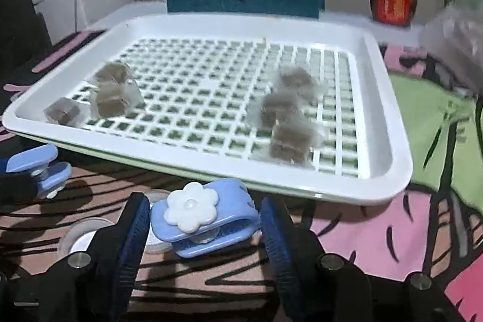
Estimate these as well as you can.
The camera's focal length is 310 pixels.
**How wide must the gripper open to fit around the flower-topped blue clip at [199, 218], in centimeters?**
4.0 cm

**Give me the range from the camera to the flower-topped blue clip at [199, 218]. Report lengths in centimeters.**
10.9 cm

